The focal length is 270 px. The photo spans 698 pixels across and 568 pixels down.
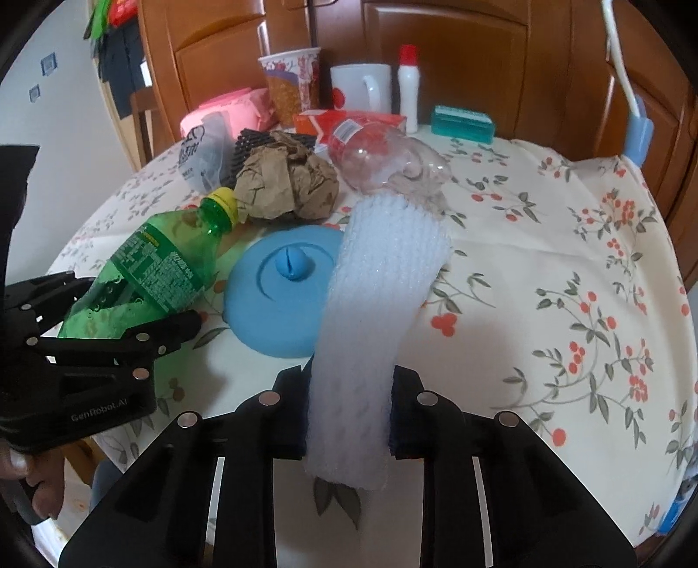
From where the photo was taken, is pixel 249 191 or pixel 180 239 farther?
pixel 249 191

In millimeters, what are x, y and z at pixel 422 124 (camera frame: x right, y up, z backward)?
(113, 242, -341)

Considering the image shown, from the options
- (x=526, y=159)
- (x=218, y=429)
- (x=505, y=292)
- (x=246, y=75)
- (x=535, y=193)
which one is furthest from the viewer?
(x=246, y=75)

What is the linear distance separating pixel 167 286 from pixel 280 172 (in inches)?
3.68

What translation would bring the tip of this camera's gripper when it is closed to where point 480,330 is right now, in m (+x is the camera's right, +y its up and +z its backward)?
(0.071, 0.012, -0.003)

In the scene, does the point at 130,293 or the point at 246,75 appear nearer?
the point at 130,293

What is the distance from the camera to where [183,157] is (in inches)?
8.65

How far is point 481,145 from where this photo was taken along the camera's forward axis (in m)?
0.290

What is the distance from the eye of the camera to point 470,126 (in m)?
0.287

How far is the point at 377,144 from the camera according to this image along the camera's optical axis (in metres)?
0.167

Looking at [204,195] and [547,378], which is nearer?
[547,378]

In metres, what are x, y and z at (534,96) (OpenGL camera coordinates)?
(0.279, 0.281, -0.249)

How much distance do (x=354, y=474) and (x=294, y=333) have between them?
0.255ft

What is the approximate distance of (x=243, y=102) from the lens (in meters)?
0.306

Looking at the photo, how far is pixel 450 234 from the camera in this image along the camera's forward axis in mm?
181

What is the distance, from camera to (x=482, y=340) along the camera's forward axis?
128 mm

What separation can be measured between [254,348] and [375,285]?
7.4 cm

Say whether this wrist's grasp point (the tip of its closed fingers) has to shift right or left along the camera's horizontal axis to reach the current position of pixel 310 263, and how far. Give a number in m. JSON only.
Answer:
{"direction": "left", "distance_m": 0.022}

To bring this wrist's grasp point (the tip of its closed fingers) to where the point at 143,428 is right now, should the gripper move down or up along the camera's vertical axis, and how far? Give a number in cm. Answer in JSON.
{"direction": "down", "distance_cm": 4.5}

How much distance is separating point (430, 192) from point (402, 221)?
0.052 m

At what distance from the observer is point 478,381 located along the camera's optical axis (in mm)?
115

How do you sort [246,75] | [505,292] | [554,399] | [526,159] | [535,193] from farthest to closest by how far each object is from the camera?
[246,75] > [526,159] > [535,193] > [505,292] > [554,399]

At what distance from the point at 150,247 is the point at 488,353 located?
7.34 inches

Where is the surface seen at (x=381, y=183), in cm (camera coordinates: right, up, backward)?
(2.2, 6.6, -16.4)

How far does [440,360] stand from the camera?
0.125 meters

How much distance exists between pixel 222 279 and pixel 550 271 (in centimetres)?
23.3

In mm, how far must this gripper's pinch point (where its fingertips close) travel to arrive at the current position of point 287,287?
53
